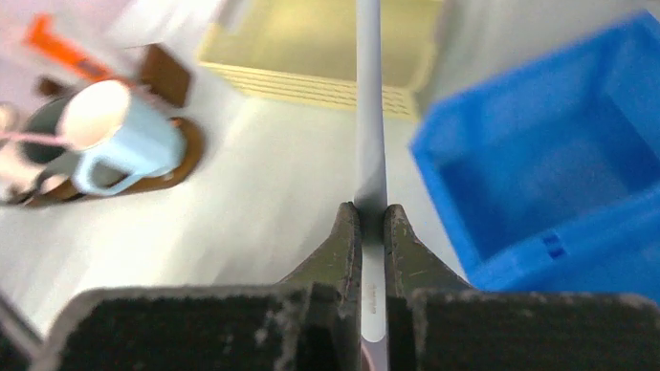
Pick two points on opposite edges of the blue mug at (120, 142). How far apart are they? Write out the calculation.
True size ≈ 11.7 cm
Edge pixels: (97, 82), (136, 180)
Size in pixels = sqrt((136 - 97)^2 + (180 - 82)^2) = 105 px
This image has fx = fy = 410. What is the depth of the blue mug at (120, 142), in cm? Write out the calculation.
Distance from the camera = focal length * true size / size in pixels = 410 * 11.7 / 105 = 45.7 cm
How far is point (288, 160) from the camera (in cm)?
51.4
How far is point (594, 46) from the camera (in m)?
0.366
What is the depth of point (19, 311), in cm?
52.7
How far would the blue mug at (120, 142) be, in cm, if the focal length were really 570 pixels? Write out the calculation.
Distance from the camera = focal length * true size / size in pixels = 570 * 11.7 / 105 = 63.5 cm
